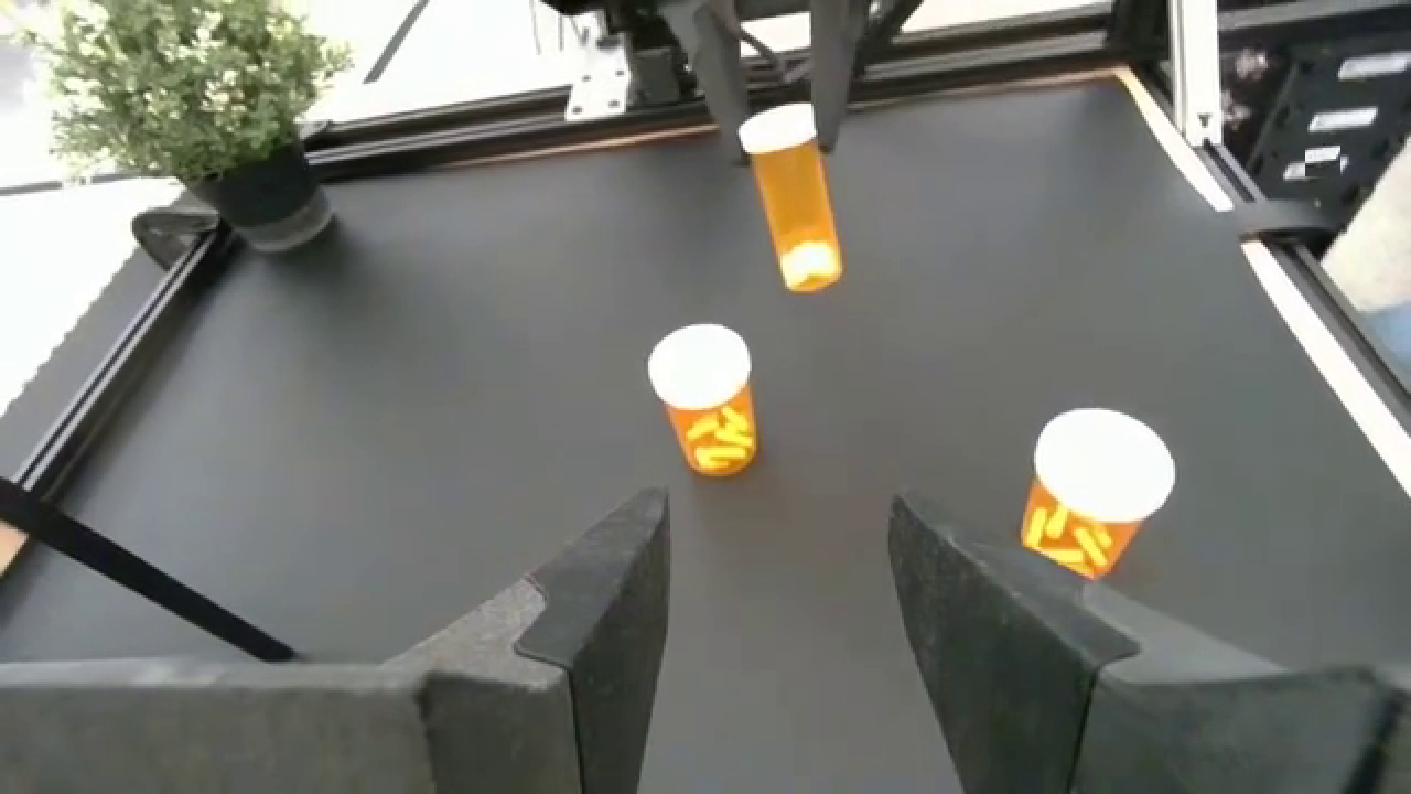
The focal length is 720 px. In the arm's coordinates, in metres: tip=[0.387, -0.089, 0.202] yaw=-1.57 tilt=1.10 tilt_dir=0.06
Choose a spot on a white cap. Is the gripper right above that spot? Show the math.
White cap: pixel (1105, 466)
Where the gripper would land: below the picture
Error right in the picture ≈ 0.119 m
Error up in the picture ≈ 0.101 m
Picture right, in the arm's axes = (cos(yaw), sin(yaw)) = (cos(-1.57), sin(-1.57)) = (0.001, -1.000)
Picture up, in the arm's axes = (-sin(yaw), cos(yaw)) = (1.000, 0.001)
Move = error right · picture right + error up · picture up = 0.119 · (0.001, -1.000) + 0.101 · (1.000, 0.001) = (0.101, -0.119) m
Target = tip + move = (0.387, -0.089) + (0.101, -0.119) = (0.488, -0.208) m
Distance to move = √(0.101² + (-0.119)²) = 0.156 m
Lined up (within 0.02 m)? 0.156 ≥ 0.02, so no
